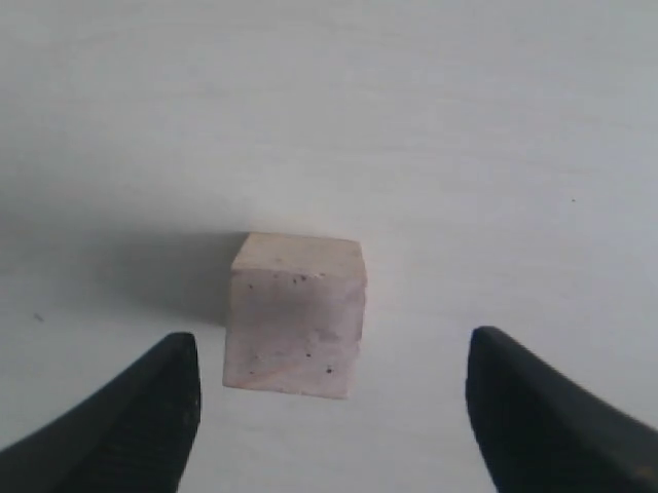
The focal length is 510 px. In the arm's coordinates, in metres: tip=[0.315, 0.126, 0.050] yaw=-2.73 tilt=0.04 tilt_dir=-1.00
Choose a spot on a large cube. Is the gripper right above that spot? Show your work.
Large cube: pixel (298, 287)
Spot straight below the gripper: (332, 314)
Error right in the image ≈ -0.010 m
Error up in the image ≈ 0.008 m
Image right, in the arm's axes = (cos(yaw), sin(yaw)) = (cos(-2.73), sin(-2.73)) = (-0.916, -0.400)
Image up, in the arm's axes = (-sin(yaw), cos(yaw)) = (0.400, -0.916)
Move = error right × image right + error up × image up = -0.010 × (-0.916, -0.400) + 0.008 × (0.400, -0.916) = (0.012, -0.003) m
Target = tip + move = (0.315, 0.126) + (0.012, -0.003) = (0.327, 0.123) m
Distance to move = √(0.012² + (-0.003)²) = 0.012 m
Lined up (within 0.02 m)? 0.012 < 0.02, so yes
